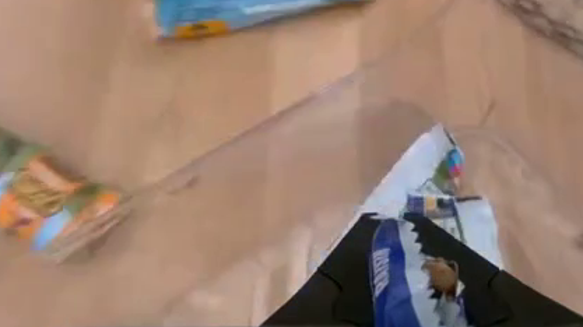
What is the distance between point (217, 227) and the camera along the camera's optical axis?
224 mm

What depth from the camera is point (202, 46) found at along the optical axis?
0.868 feet

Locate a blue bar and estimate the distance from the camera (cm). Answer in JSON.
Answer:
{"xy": [414, 299], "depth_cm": 6.9}

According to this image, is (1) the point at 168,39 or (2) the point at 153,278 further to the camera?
(1) the point at 168,39

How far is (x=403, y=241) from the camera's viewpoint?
8.7cm

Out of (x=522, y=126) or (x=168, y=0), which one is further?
(x=168, y=0)

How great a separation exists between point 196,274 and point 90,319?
51mm

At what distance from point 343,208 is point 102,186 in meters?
0.122

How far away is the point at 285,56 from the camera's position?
0.253m

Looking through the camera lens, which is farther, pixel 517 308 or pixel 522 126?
pixel 522 126

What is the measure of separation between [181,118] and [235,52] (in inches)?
1.90

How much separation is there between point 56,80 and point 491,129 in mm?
241

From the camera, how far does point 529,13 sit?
238 mm

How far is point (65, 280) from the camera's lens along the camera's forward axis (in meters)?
0.227

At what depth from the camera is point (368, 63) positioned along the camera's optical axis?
0.244m

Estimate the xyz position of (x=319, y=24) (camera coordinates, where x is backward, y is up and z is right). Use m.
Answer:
(-0.258, 0.080, 0.017)

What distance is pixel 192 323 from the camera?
0.688 ft

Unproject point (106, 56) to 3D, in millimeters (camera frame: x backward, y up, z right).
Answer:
(-273, 62, -105)
